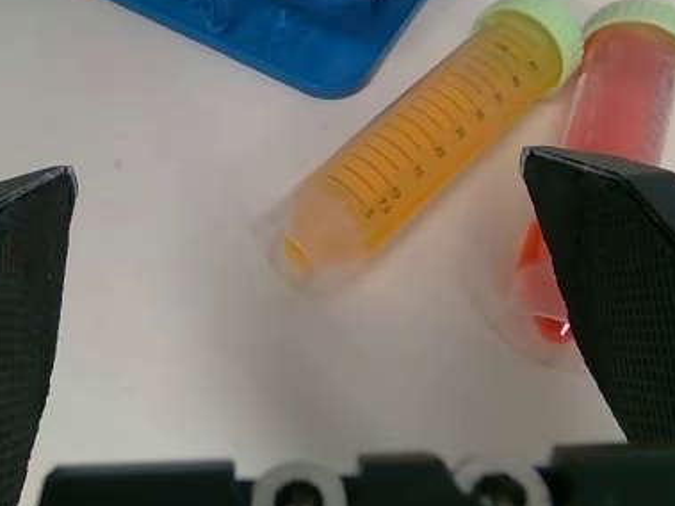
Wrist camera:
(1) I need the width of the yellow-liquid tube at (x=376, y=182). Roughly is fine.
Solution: My estimate is 29 millimeters.
